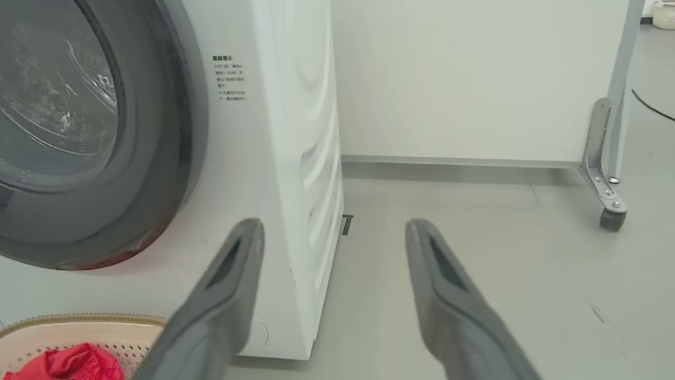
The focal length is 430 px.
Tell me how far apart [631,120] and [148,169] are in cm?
138.3

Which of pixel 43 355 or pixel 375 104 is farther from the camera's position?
pixel 375 104

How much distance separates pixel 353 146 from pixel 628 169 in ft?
2.145

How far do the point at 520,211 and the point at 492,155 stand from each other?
5.55 inches

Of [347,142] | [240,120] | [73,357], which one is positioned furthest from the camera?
[347,142]

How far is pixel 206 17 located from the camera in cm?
35.8

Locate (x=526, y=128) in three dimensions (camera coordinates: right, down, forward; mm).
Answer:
(396, -129, 929)

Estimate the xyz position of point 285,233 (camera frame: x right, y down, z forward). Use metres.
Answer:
(-0.057, 0.048, 0.467)

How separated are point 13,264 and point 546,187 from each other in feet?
3.315

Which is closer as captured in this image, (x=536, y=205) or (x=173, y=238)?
(x=173, y=238)

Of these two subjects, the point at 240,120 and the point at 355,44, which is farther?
the point at 355,44

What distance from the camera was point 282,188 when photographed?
444 millimetres

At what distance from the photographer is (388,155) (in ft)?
3.321

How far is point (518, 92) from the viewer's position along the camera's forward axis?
889 mm

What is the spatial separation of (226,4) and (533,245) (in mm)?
702

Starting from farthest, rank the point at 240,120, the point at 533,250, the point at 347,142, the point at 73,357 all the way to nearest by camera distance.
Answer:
the point at 347,142 > the point at 533,250 > the point at 73,357 > the point at 240,120

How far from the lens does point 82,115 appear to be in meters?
0.462

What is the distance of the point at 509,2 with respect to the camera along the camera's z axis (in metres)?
0.802

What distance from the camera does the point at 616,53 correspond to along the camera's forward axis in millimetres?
823

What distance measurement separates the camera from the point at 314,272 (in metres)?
0.597

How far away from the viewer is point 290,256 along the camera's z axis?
1.585 feet

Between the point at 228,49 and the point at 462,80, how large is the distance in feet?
2.088

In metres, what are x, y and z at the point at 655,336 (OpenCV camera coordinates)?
(0.450, 0.208, 0.621)
